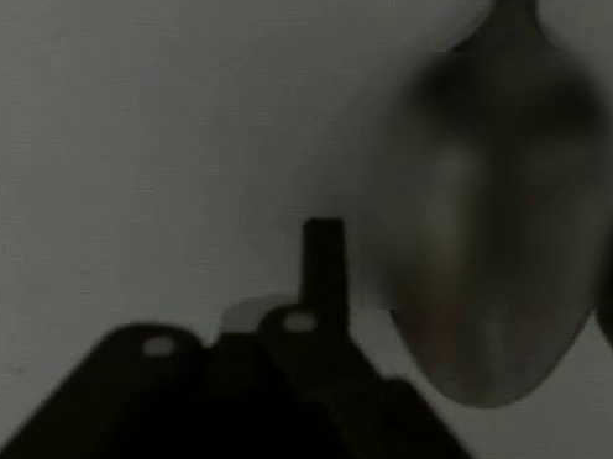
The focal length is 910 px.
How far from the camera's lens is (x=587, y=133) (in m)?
0.15

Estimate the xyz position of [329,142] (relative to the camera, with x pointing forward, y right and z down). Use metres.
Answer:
(0.165, 0.004, -0.016)

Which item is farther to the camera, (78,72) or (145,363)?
(78,72)

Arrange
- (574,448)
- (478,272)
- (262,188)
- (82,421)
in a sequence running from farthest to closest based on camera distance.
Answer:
(574,448), (262,188), (478,272), (82,421)

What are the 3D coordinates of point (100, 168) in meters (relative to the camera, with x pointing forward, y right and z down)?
(0.169, -0.039, -0.012)

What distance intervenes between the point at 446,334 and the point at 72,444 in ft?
0.25

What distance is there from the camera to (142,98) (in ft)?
0.53

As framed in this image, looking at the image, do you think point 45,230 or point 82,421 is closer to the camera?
point 82,421

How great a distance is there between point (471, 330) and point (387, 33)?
0.05m

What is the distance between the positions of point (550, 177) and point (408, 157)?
23 millimetres

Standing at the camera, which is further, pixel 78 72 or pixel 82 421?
pixel 78 72

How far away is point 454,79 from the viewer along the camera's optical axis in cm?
15.0

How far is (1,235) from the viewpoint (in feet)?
0.58

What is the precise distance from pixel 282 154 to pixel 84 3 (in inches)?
1.73

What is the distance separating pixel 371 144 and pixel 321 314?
4.6cm

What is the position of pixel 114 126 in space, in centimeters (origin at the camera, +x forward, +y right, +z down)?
(16.5, -3.5, -1.9)

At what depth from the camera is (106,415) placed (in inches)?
4.11

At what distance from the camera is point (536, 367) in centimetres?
16.0

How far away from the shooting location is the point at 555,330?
0.16 meters

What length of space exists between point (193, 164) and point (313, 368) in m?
0.07

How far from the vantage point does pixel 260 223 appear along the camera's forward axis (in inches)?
6.83

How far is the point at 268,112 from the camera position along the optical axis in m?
0.16

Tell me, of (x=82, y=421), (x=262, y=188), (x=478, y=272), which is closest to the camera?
(x=82, y=421)
